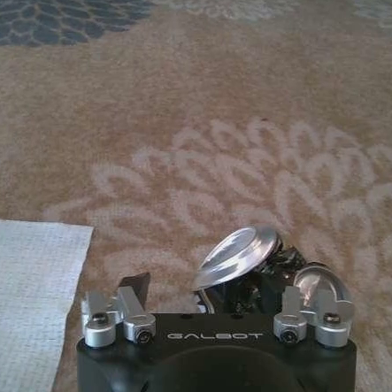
estimated depth of the point at x=25, y=311 (centimetres): 20.8
less depth (the point at x=42, y=43 vs the point at x=270, y=134): point at x=270, y=134
the point at x=352, y=127 or the point at x=135, y=189 farther away: point at x=352, y=127
